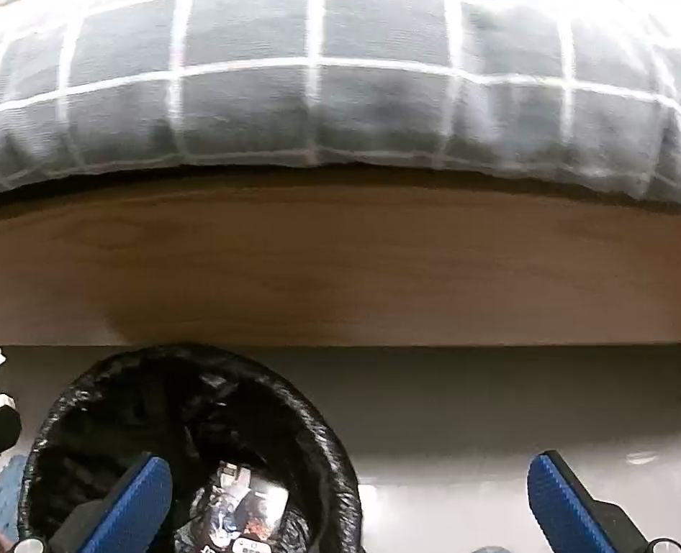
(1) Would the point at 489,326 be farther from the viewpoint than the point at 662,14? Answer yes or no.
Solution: Yes
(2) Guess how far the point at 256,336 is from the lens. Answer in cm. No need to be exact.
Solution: 33
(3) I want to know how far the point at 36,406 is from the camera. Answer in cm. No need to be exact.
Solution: 56
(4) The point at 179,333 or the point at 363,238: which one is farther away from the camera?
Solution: point at 179,333
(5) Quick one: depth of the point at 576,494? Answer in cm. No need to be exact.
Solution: 8
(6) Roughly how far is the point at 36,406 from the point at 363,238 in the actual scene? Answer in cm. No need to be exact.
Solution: 63
